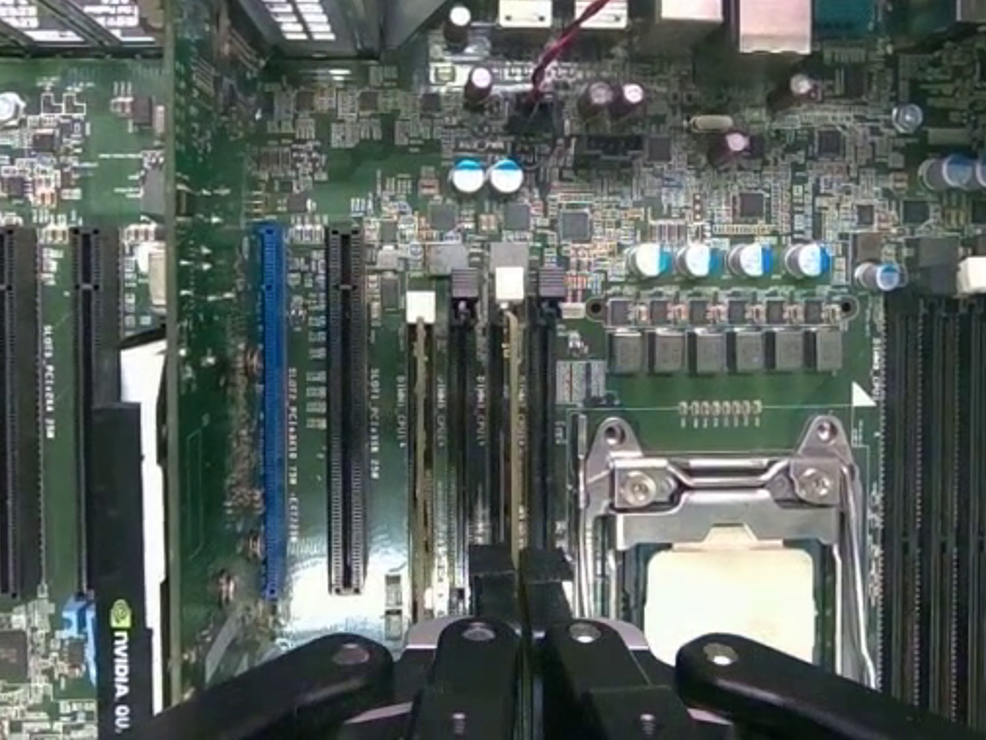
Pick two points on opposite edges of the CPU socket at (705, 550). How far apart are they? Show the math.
True size ~ 7.4 cm
Opposite edges: (578, 552), (865, 549)
Apparent size = sqrt((865 - 578)**2 + (552 - 549)**2) = 287 px
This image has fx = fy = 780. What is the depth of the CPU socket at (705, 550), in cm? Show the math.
Depth = focal length * true size / apparent size = 780 * 7.4 / 287 = 20.1 cm
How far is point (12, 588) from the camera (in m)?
0.182
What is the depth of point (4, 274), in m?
0.183
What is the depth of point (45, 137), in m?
0.190
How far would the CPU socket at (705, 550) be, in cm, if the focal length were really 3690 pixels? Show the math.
Depth = focal length * true size / apparent size = 3690 * 7.4 / 287 = 95.1 cm
